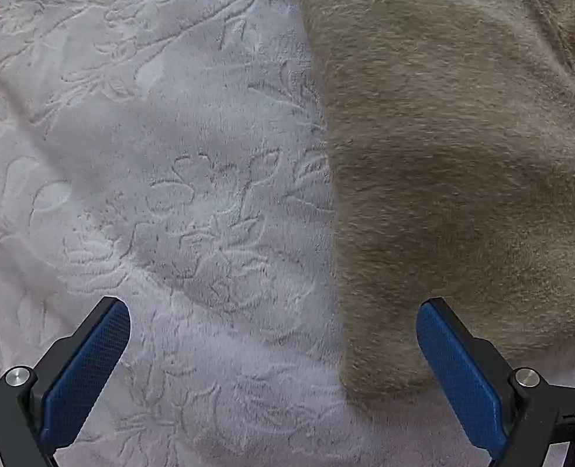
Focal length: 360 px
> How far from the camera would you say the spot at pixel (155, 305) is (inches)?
6.8 inches
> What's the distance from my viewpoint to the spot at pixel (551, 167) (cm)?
14.4 centimetres
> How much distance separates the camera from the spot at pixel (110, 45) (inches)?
7.2 inches
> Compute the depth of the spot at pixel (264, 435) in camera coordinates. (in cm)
16.0 centimetres
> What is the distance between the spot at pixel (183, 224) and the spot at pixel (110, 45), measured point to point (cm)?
12.5 centimetres
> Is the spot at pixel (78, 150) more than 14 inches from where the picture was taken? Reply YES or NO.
NO
